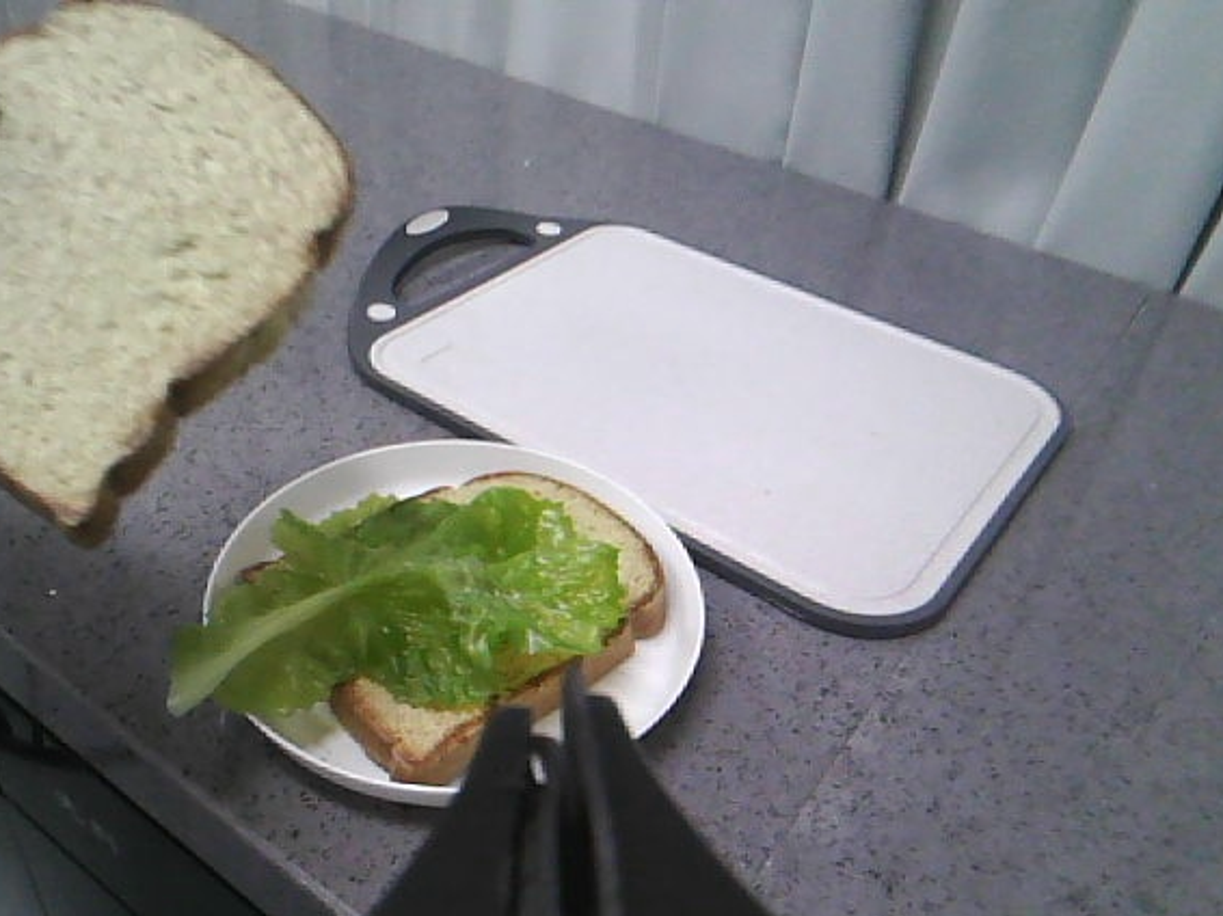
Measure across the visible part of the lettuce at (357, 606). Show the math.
Physical size ≈ 14.2 cm
Edge pixels: (209, 619), (621, 585)
Size in the image = √((621 - 209)² + (619 - 585)²) = 413 px
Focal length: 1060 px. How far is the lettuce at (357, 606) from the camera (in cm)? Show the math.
Depth = focal length × physical size / size in the image = 1060 × 14.2 / 413 = 36.4 cm
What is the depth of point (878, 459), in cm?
50.7
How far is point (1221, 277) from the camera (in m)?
0.671
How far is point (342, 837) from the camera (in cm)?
33.7
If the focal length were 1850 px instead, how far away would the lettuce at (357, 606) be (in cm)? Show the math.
Depth = focal length × physical size / size in the image = 1850 × 14.2 / 413 = 63.6 cm
